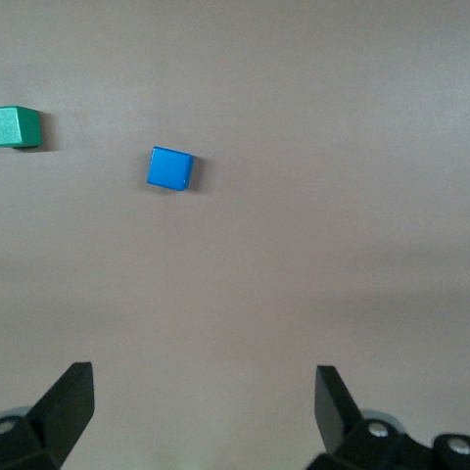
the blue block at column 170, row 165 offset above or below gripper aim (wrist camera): up by 11.3 cm
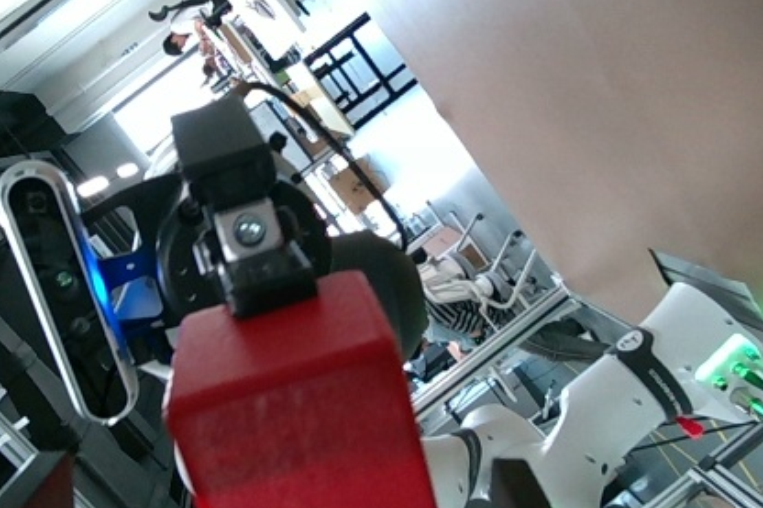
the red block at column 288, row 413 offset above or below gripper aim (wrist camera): up by 0.1 cm
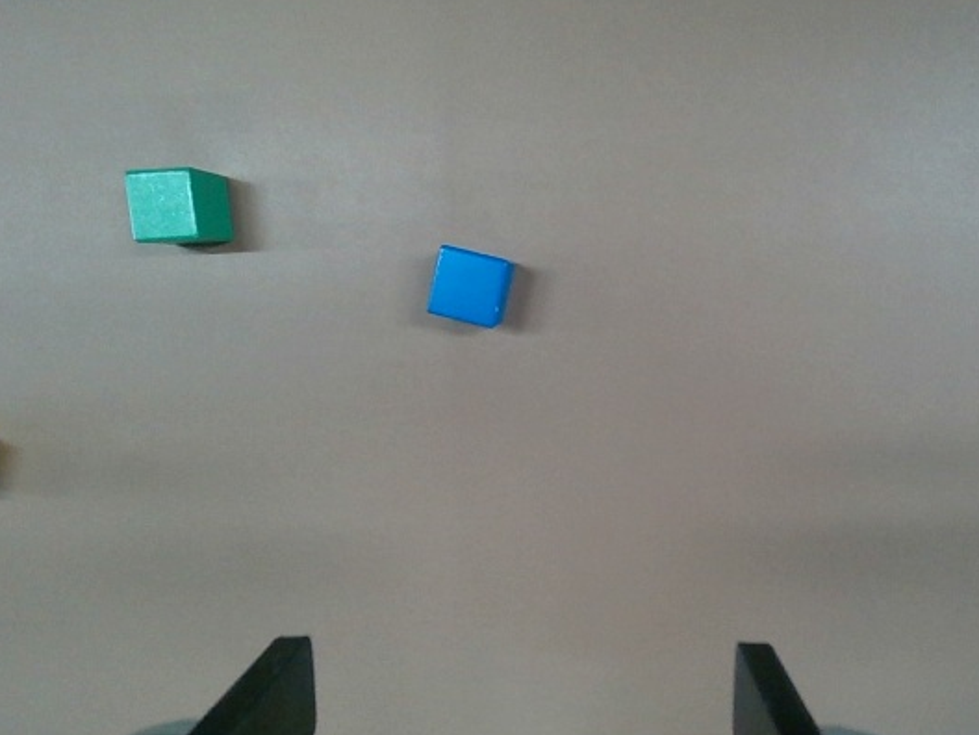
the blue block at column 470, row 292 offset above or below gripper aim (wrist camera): up by 9.4 cm
